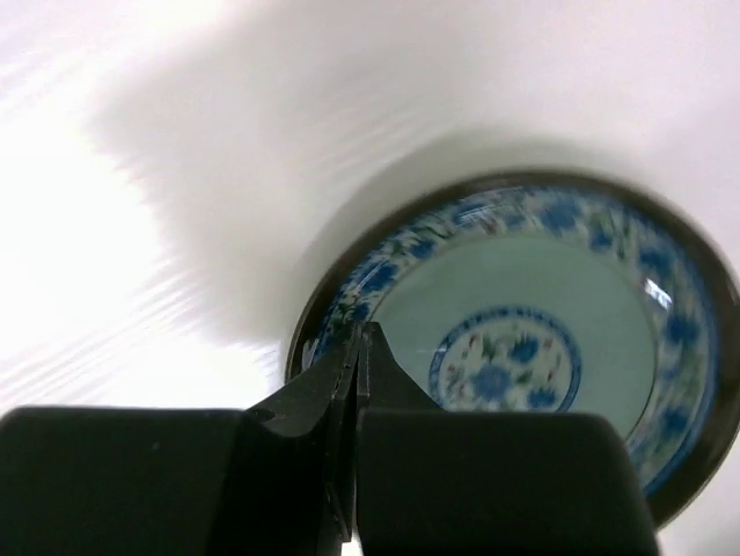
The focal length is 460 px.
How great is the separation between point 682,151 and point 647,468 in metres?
0.124

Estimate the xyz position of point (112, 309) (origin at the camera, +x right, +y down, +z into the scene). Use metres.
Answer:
(-0.073, 0.009, 0.130)

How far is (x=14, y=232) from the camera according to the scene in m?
0.116

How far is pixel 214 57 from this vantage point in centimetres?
11.2

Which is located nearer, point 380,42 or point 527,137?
point 380,42

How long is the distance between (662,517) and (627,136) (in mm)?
150

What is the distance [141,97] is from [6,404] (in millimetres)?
97

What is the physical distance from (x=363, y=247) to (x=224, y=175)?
4.5 cm

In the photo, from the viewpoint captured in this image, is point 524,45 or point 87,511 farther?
point 524,45

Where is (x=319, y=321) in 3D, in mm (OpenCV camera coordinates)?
(-16, 14, 147)

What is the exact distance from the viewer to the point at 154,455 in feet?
0.105

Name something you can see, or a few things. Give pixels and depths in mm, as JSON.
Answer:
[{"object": "blue-and-white plate", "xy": [510, 349], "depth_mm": 164}]

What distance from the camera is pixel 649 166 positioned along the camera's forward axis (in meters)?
0.157

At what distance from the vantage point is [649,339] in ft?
0.553

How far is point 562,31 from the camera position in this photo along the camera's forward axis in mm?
131

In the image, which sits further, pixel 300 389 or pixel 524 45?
pixel 524 45

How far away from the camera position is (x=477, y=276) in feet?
0.502

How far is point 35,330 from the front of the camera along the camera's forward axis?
127mm
